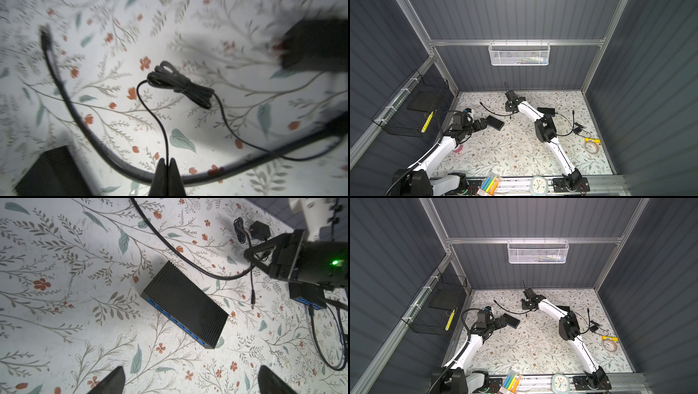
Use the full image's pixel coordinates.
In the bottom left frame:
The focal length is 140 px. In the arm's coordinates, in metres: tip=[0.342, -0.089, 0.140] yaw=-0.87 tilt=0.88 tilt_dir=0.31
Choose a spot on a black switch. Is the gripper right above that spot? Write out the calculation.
Black switch: pixel (184, 303)
Where the gripper would land: (153, 359)
Error right in the picture ≈ 0.037 m
Error up in the picture ≈ 0.076 m
Picture right, in the arm's axes = (cos(yaw), sin(yaw)) = (cos(-0.87), sin(-0.87)) = (0.645, -0.764)
Picture up, in the arm's axes = (-sin(yaw), cos(yaw)) = (0.764, 0.645)
Move = error right · picture right + error up · picture up = 0.037 · (0.645, -0.764) + 0.076 · (0.764, 0.645) = (0.082, 0.021) m
Target = tip + move = (0.342, -0.089) + (0.082, 0.021) = (0.424, -0.068) m
Length of the move = √(0.082² + 0.021²) = 0.085 m
Lined up (within 0.02 m)? 0.085 ≥ 0.02, so no
